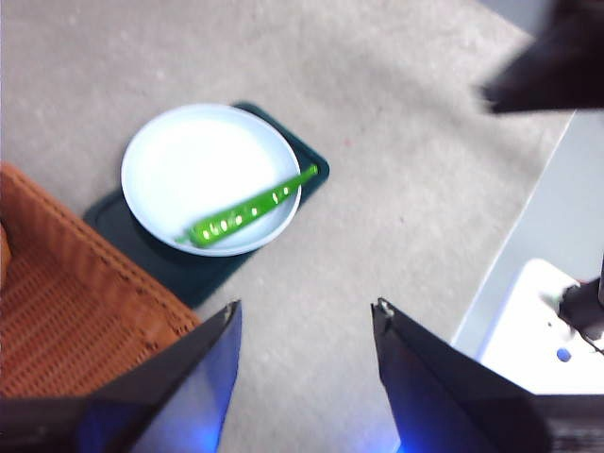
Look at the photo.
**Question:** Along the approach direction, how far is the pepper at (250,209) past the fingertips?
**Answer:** approximately 14.2 inches

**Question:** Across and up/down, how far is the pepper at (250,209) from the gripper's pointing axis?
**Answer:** left by 2.7 inches, down by 3.3 inches

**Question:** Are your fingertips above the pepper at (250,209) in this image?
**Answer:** no

